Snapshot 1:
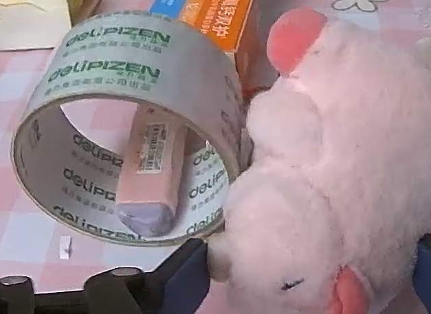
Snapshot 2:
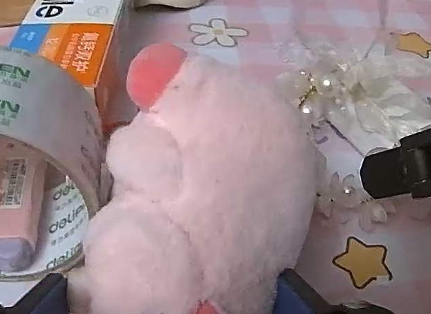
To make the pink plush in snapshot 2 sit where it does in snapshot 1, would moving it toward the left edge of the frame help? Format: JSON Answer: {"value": "no"}
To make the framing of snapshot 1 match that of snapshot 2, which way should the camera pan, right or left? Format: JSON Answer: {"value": "right"}
